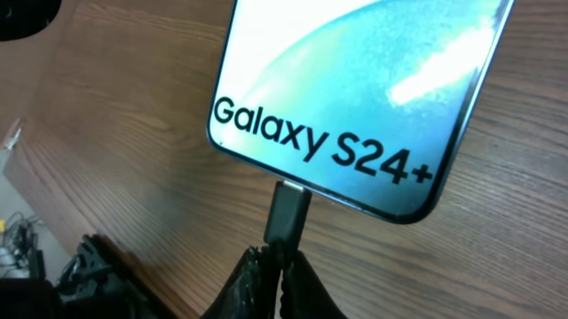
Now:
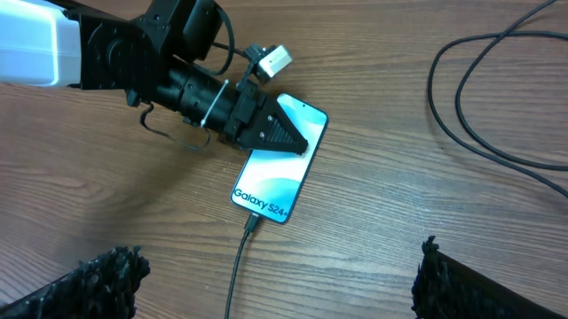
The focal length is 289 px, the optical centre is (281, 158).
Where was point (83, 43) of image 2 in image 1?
moved
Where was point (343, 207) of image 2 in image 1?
[527, 224]
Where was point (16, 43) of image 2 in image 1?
out of view
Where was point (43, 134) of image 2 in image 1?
[133, 65]
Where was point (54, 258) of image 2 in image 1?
[143, 203]
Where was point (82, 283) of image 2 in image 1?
on the gripper
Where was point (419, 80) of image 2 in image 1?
out of view
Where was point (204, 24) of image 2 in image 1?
moved
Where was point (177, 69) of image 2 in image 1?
out of view
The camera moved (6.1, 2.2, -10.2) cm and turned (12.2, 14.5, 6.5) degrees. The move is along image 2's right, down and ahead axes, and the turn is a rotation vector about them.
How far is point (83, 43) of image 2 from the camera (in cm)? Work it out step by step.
In image 1: it moved, so can't triangulate
Depth ≈ 21.5 cm
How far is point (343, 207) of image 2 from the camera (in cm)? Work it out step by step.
In image 1: (527, 224)
Lens distortion: small
Without the rotation = (527, 224) rotated by (-12.2, -14.5, -6.5) degrees = (439, 254)
Parallax in x = 439 - 343 = 96 px
Pixels from centre = 439 - 281 = 158 px
Depth = (focal length · move right - pixels from centre · move ahead) / parallax = (289 · 6.1 - 158 · (-10.2)) / 96 = (1762.9 - (-1611.6)) / 96 = 3374.5 / 96 = 35.2 cm
